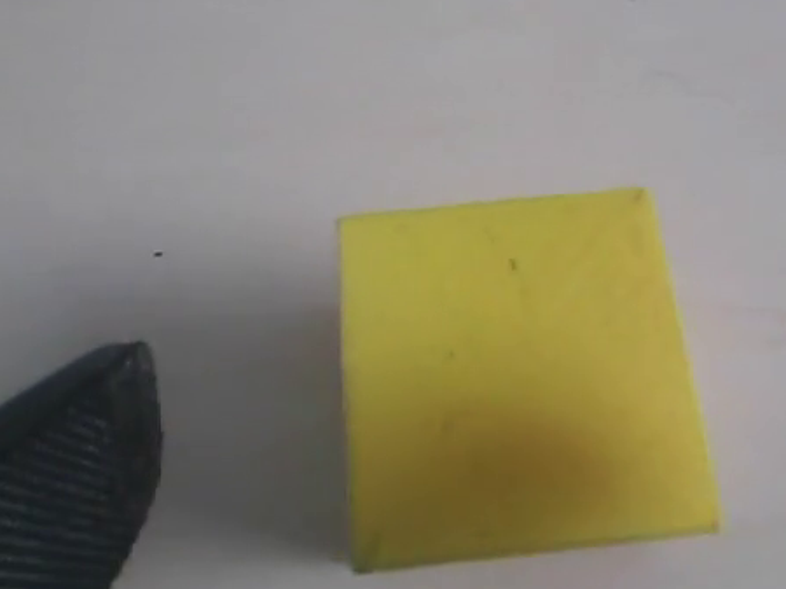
Q: Is the width of the bright yellow cube near <523, 406> above 3 centimetres? True or false?
A: True
Q: Along the viewing direction, how far away is the bright yellow cube near <523, 406>? I need it in centimetres. No need to be exact.
A: ~15 centimetres
